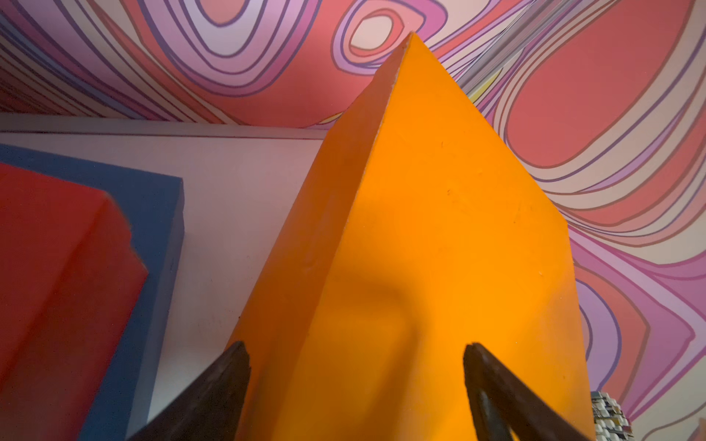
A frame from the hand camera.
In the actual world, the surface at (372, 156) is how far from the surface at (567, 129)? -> about 48.5 centimeters
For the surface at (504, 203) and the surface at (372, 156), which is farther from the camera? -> the surface at (504, 203)
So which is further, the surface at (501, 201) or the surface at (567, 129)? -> the surface at (567, 129)
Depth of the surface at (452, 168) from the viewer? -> about 14.5 centimeters
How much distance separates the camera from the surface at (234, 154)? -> about 37.5 centimeters
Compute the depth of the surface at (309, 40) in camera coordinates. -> about 32.1 centimeters
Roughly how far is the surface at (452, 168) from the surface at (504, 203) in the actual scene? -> about 5.6 centimeters
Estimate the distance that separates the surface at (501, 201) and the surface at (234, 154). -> about 35.8 centimeters
